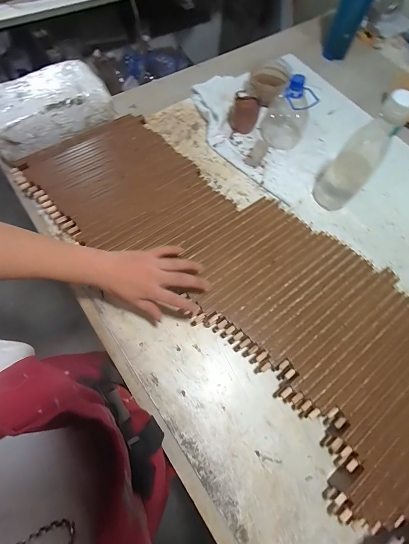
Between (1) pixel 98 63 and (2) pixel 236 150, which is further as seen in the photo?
(1) pixel 98 63

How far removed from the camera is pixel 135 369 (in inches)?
16.94

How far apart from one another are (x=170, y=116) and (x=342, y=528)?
2.785ft

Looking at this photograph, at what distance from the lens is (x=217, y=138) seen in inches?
24.70

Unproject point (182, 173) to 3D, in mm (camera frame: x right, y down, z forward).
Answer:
(-44, -197, 534)

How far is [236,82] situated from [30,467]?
34.56 inches

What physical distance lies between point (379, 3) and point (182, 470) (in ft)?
4.609

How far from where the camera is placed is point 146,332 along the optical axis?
1.492ft

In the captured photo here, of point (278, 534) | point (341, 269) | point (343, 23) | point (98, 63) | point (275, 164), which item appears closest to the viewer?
point (278, 534)

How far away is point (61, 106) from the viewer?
536mm

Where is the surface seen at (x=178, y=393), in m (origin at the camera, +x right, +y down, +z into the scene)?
(-0.042, 0.191, 0.421)

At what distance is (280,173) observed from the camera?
0.612m

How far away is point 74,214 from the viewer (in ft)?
1.599

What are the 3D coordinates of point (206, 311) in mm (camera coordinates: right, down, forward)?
(3, 63, 432)

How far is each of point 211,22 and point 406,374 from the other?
197.1 centimetres

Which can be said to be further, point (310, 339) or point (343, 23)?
point (343, 23)

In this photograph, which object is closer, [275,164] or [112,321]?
[112,321]

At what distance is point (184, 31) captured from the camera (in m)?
1.473

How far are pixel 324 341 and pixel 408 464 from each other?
7.40 inches

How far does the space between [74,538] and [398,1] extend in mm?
1504

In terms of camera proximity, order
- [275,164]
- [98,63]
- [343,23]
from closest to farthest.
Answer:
[275,164] < [343,23] < [98,63]

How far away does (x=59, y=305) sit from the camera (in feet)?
4.751

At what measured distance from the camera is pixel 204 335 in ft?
1.507
